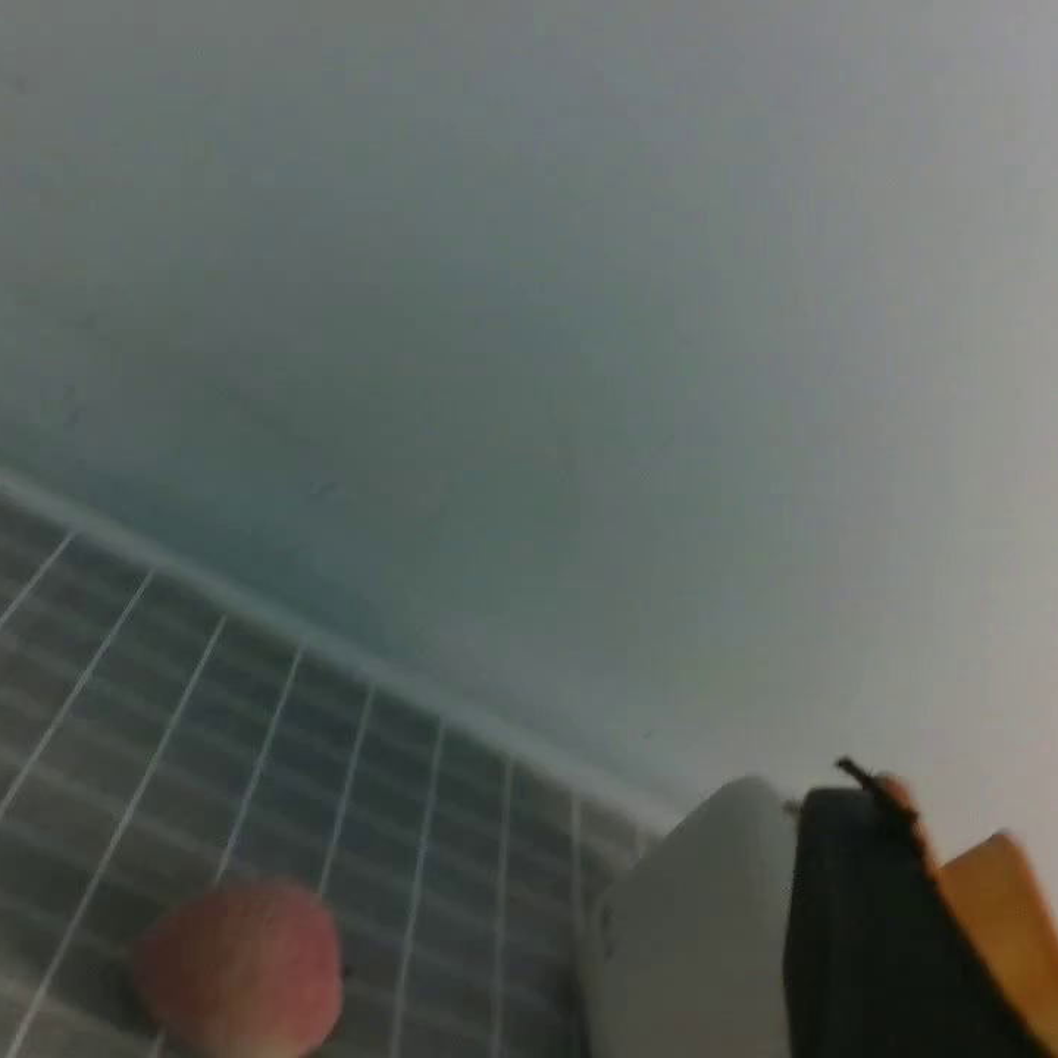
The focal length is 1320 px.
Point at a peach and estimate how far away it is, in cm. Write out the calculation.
Position in the image: (238, 972)
Opposite edges: (134, 967), (341, 967)
Apparent size = 341 - 134 = 207 px
Actual size ≈ 7.6 cm
Distance from the camera = focal length * actual size / apparent size = 1320 * 7.6 / 207 = 48.5 cm
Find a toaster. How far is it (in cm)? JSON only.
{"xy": [692, 927], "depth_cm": 56.2}
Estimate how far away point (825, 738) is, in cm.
77.1
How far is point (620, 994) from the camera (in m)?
0.58
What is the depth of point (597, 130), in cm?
61.2
